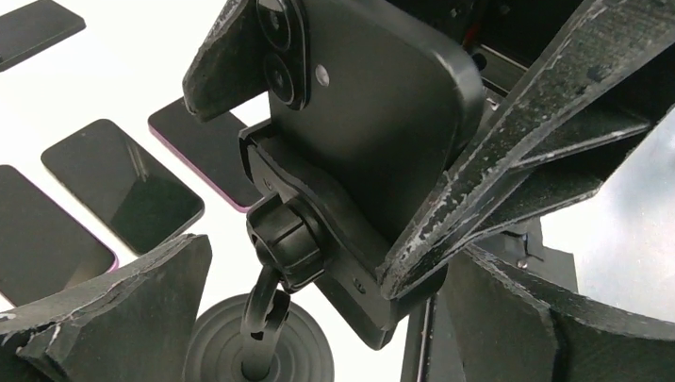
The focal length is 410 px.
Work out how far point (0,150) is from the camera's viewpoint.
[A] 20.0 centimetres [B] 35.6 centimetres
[B]
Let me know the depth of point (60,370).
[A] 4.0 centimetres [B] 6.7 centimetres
[B]
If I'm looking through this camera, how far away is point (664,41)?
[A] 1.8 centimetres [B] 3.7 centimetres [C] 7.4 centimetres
[C]
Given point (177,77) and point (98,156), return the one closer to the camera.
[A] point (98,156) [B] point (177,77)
[A]
